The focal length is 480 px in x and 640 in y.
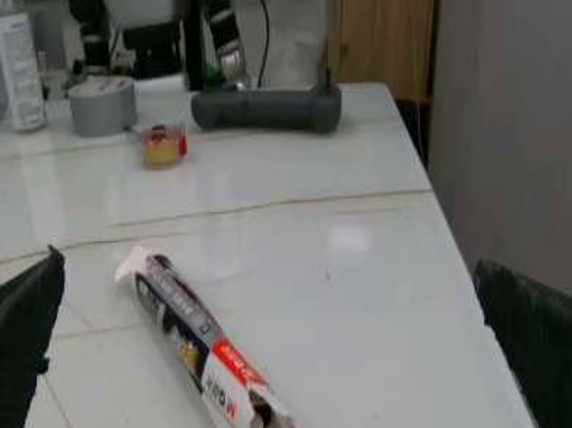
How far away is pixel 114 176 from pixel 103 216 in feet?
0.319

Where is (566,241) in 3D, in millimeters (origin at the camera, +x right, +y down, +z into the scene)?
(390, 31, 721)

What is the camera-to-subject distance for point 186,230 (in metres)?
0.464

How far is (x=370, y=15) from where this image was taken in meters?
2.107

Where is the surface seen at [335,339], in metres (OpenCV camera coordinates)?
(0.034, 0.066, 0.335)

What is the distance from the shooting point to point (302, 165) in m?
0.580

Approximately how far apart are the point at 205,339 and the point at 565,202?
0.623 metres

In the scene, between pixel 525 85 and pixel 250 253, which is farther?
pixel 525 85

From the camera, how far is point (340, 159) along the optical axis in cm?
59.1

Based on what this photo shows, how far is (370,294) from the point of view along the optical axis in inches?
14.80

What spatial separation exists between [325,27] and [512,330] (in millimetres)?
2396

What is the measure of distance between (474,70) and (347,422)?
831mm

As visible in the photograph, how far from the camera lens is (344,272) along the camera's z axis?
15.78 inches

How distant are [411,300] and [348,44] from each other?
188.0 cm

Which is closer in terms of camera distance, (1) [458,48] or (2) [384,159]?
(2) [384,159]

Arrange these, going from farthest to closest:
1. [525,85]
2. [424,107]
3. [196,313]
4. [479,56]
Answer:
[424,107] > [479,56] > [525,85] > [196,313]

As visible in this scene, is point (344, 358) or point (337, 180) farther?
point (337, 180)

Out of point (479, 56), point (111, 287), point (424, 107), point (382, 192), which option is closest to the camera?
point (111, 287)

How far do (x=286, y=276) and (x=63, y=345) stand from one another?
0.594 ft

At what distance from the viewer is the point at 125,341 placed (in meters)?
0.334

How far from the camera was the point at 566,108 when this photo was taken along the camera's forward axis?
0.717 meters

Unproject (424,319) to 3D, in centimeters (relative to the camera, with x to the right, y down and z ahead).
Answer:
(9.8, 5.7, 35.2)

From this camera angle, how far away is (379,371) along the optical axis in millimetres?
311
